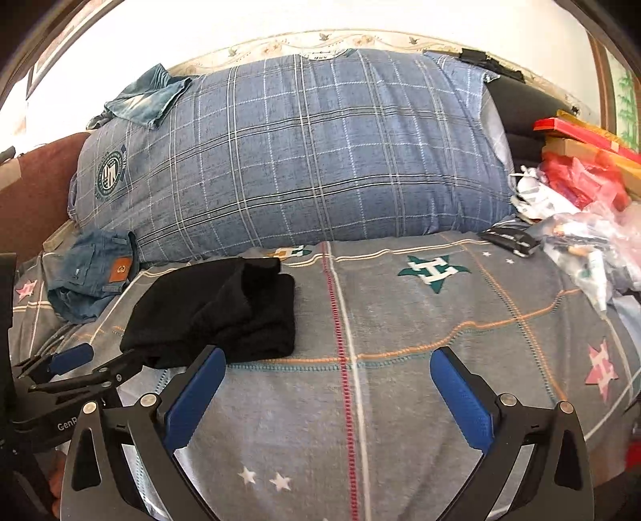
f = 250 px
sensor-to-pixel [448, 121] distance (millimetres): 428
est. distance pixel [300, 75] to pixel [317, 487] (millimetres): 665
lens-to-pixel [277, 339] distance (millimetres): 246
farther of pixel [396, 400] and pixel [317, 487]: pixel [396, 400]
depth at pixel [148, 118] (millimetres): 396
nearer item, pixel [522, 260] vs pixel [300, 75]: pixel [522, 260]
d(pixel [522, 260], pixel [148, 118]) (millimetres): 870
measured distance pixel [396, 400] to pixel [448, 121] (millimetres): 559
